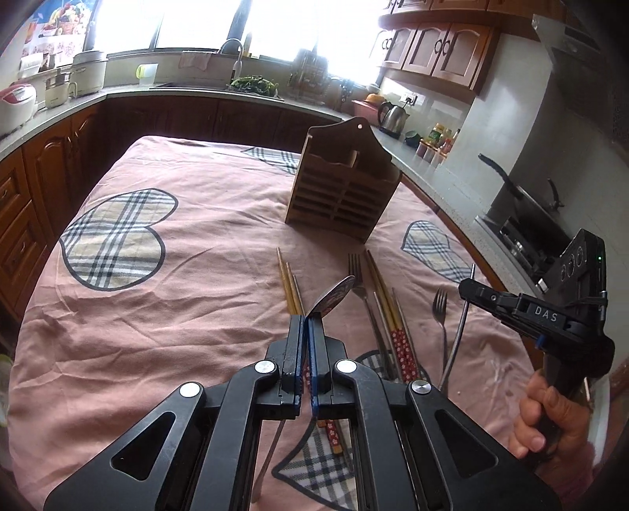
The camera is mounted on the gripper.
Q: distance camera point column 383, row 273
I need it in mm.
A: 354 millimetres
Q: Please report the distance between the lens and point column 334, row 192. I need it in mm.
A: 342 millimetres
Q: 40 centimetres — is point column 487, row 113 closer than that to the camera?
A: No
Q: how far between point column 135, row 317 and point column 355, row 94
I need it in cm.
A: 201.5 centimetres
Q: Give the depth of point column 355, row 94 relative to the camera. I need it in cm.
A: 157.2 centimetres
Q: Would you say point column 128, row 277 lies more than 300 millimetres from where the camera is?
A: No
